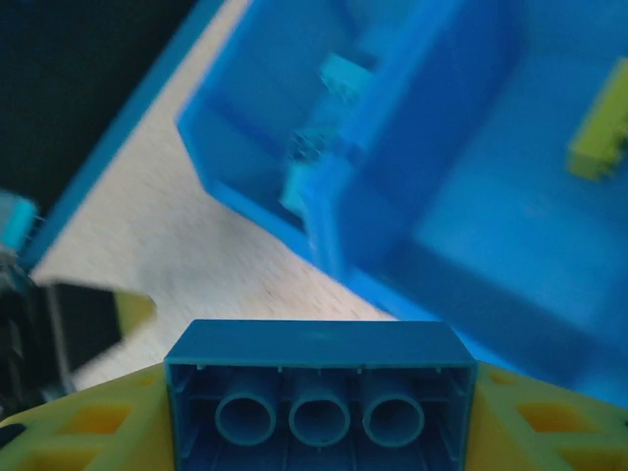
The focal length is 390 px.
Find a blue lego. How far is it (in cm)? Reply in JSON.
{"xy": [271, 394], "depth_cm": 8.3}
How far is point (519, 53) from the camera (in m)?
0.281
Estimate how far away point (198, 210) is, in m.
0.414
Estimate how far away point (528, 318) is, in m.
0.238
